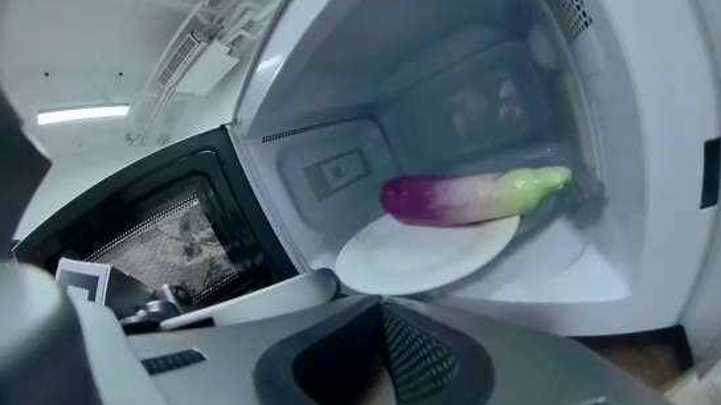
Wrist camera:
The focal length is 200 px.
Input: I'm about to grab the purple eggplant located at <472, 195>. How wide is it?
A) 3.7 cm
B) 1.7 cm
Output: A
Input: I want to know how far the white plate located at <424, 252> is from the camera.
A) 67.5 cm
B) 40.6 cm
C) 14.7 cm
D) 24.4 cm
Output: C
